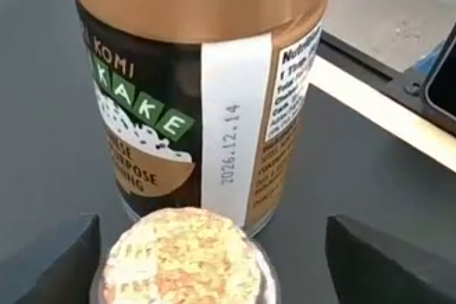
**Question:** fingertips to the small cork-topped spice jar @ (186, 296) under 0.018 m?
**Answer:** No

